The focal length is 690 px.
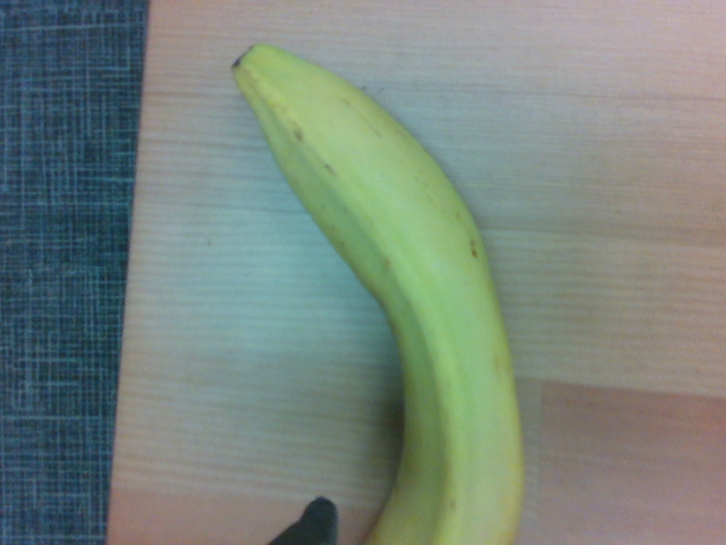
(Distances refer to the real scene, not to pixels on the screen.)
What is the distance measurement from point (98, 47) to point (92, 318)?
0.803 ft

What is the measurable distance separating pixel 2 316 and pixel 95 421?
5.10 inches

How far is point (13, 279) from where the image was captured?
2.092 ft

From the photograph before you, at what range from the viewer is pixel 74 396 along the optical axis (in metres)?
0.652

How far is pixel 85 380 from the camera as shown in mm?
652

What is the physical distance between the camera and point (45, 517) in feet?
2.143

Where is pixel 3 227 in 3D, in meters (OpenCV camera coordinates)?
(-0.328, -0.042, 0.633)

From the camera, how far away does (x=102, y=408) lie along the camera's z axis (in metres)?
0.654

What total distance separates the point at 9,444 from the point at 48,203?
0.750 feet

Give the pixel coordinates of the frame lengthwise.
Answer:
[397, 294]

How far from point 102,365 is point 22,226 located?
146 millimetres

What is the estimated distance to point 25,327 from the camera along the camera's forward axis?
64.2 centimetres

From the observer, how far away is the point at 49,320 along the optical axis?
0.642 meters

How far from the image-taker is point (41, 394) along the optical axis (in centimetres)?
64.8

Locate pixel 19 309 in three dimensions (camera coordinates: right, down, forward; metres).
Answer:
(-0.317, 0.033, 0.641)
